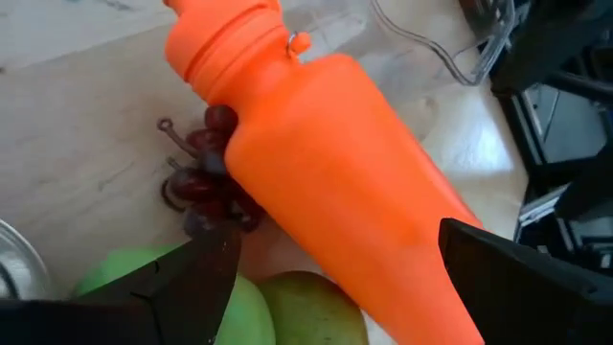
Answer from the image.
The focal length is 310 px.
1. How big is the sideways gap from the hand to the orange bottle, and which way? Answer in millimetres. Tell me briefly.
Should be 3 millimeters to the left.
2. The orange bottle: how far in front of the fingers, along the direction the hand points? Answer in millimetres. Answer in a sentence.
It's 15 millimeters.
